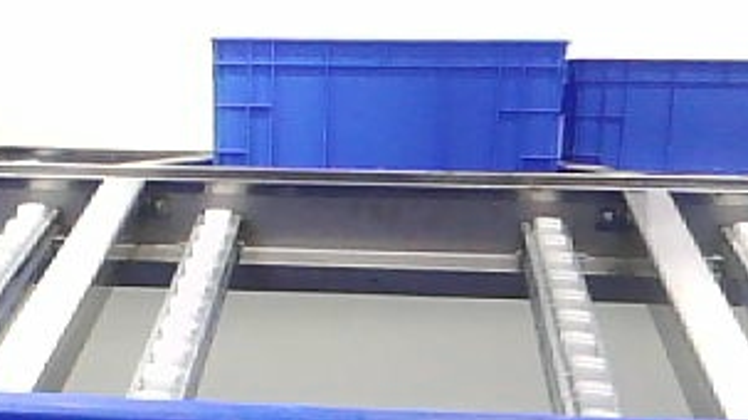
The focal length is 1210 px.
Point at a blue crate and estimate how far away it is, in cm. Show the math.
Pixel: (299, 102)
Opposite edges: (215, 102), (560, 107)
Size in pixels = √((560 − 215)² + (107 − 102)²) = 345 px
True size ≈ 41.4 cm
Depth = focal length × true size / size in pixels = 1210 × 41.4 / 345 = 145.2 cm
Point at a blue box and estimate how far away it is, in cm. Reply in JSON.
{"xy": [640, 114], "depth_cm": 177.4}
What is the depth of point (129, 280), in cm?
112.6
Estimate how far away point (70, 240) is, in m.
1.018
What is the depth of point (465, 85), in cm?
145.7
